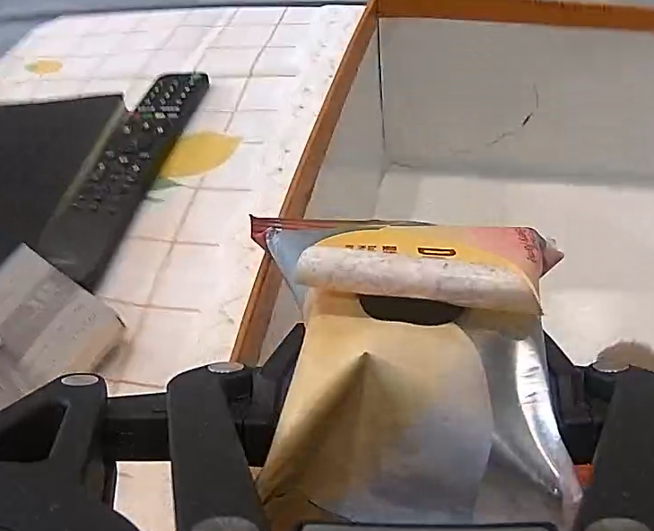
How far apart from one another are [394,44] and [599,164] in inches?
4.98

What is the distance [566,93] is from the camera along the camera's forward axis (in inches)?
12.15

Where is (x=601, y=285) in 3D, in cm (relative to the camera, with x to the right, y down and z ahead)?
(12.4, 1.1, 28.5)

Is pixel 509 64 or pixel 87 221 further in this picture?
pixel 87 221

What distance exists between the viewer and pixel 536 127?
0.325 meters

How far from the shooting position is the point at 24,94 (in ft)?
1.593

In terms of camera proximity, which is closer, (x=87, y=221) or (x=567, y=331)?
(x=567, y=331)

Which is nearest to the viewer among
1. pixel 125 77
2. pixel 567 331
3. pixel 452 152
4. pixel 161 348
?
pixel 567 331

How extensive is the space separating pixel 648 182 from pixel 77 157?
341mm

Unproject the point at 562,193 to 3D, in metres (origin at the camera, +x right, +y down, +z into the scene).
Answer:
(0.122, -0.037, 0.332)

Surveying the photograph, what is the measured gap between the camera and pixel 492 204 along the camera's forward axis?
0.332 m

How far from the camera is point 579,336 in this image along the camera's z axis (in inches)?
10.53

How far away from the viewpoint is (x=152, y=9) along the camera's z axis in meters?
1.585

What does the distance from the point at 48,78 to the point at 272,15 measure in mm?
200

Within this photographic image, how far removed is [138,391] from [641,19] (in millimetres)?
289

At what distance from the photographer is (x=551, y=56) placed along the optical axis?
297 millimetres

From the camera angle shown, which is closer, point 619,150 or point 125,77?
point 619,150

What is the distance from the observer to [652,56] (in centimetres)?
28.3

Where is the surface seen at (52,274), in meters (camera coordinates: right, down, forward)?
(-0.134, 0.008, 0.307)

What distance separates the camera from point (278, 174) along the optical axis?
39.1 cm

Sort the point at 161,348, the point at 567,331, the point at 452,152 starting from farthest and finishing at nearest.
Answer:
the point at 452,152 → the point at 161,348 → the point at 567,331

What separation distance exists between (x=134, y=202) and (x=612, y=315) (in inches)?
10.26

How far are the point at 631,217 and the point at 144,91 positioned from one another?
345 millimetres
